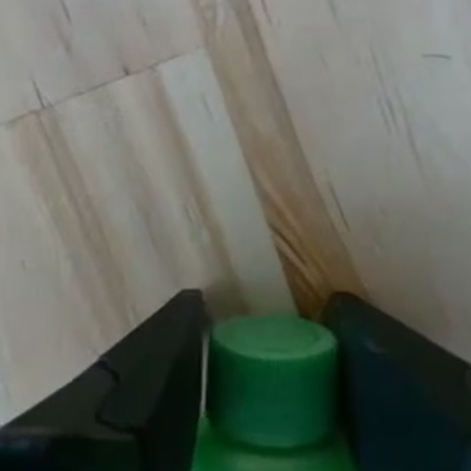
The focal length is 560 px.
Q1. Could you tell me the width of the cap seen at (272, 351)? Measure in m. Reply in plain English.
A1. The cap seen at (272, 351) is roughly 0.020 meters across.

